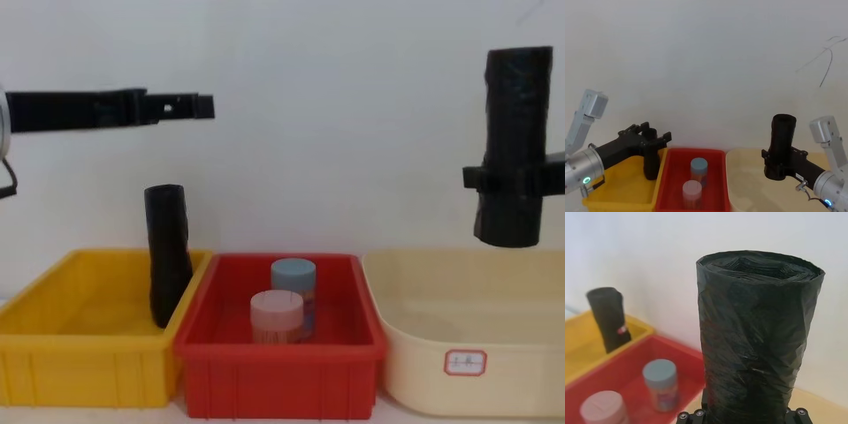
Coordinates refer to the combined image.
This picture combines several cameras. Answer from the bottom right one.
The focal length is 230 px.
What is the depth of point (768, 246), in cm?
27.2
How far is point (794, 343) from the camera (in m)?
0.090
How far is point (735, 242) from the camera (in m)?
0.293
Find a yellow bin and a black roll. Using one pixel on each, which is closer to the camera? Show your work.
Yellow bin: at (573, 343), depth ≈ 49.1 cm
Black roll: at (607, 317), depth ≈ 38.4 cm
Compare the depths: 38.4 < 49.1
Closer to the camera: black roll
